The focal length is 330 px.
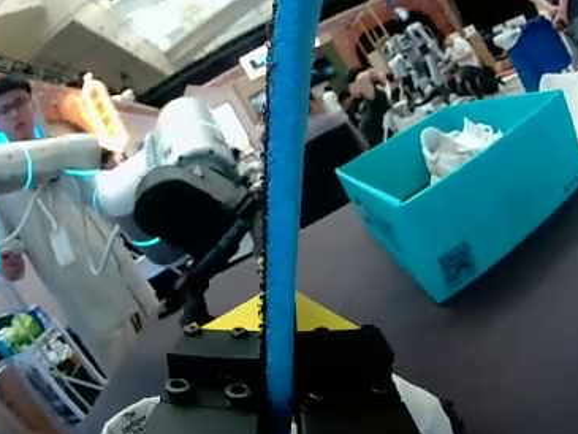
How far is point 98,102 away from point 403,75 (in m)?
4.811

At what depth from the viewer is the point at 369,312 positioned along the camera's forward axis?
436 millimetres

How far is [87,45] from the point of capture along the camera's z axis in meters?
4.800

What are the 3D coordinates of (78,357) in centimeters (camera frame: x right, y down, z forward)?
(-140.4, 100.9, 180.2)

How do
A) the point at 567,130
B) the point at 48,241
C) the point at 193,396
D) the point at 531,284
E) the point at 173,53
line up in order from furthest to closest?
the point at 173,53 → the point at 48,241 → the point at 567,130 → the point at 531,284 → the point at 193,396

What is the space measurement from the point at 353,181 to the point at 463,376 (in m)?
0.348

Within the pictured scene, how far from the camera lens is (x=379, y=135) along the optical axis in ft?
8.759

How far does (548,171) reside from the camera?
0.333m

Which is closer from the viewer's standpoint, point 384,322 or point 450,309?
point 450,309

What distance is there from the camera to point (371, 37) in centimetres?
620.3

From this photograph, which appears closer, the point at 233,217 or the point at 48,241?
the point at 233,217

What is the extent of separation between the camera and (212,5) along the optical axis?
5915mm

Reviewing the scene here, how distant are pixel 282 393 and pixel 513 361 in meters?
0.269

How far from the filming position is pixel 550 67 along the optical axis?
1954mm

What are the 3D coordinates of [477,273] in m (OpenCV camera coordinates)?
(0.227, 0.074, 0.355)

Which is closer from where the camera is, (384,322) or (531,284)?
(531,284)

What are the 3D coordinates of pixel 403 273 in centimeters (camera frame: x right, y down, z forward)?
(17.0, 8.7, 47.6)

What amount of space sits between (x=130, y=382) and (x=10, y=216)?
2.270 feet

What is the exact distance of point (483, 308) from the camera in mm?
313

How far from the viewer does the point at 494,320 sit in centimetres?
28.7

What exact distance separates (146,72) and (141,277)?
6.962m

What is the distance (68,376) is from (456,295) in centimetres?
227.0

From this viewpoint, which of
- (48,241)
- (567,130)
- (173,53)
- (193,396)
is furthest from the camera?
(173,53)
